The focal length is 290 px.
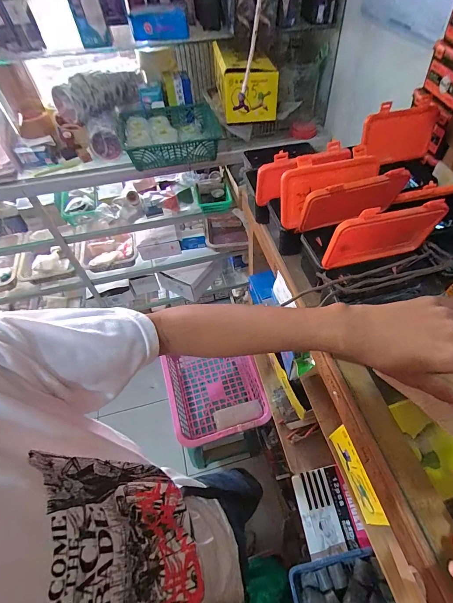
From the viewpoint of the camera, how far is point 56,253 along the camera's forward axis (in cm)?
131.3

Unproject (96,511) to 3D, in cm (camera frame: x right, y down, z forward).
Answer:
(-12.5, 20.6, 27.9)

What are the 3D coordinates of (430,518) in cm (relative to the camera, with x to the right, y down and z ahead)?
(20.4, 21.8, 26.0)

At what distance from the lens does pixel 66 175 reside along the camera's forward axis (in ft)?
3.183

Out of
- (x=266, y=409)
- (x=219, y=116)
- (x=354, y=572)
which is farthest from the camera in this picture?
(x=219, y=116)

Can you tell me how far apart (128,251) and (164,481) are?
1101 millimetres

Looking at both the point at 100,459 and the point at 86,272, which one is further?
the point at 86,272

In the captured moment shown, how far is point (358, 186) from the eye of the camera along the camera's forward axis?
37.4 centimetres

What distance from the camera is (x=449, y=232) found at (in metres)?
0.420

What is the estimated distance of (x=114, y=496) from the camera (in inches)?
12.85

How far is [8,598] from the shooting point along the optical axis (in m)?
0.180

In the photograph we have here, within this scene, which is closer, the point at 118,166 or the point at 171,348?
the point at 171,348

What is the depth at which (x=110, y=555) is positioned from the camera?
261 mm

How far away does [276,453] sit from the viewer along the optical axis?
1225 millimetres

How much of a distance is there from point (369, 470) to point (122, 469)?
0.292 metres

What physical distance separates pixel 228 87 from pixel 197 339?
2.762ft

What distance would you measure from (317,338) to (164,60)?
1260 mm

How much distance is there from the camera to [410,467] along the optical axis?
0.943ft

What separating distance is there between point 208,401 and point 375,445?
83.5cm

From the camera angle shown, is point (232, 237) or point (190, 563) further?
point (232, 237)

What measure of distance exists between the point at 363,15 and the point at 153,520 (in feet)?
4.066

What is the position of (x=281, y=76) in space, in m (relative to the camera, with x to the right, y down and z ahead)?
(0.179, -0.690, 0.969)

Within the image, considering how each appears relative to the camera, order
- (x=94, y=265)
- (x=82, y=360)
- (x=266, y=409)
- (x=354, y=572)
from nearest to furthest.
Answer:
(x=82, y=360) → (x=354, y=572) → (x=266, y=409) → (x=94, y=265)
